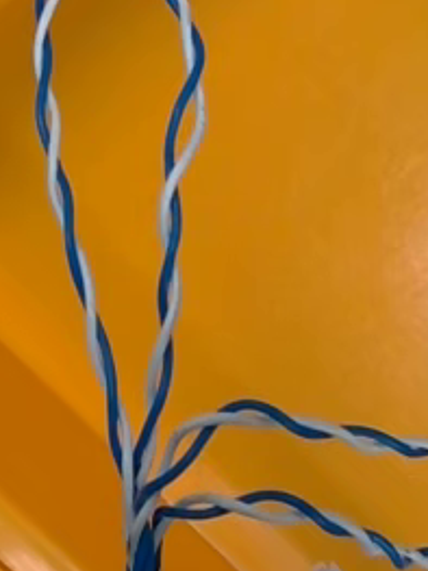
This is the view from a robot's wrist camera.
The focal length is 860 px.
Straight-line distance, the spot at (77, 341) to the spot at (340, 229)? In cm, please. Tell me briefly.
roughly 9.3 centimetres
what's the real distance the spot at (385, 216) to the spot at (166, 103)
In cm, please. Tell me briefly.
approx 7.9 centimetres
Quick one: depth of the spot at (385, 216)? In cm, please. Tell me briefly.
The camera is 27.7 centimetres from the spot at (385, 216).
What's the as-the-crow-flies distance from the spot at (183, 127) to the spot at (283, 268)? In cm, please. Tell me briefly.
~5.6 centimetres
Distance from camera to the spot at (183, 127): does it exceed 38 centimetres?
no
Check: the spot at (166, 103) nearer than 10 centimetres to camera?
no
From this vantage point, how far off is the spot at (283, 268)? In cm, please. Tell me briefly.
It's about 28.0 centimetres away.
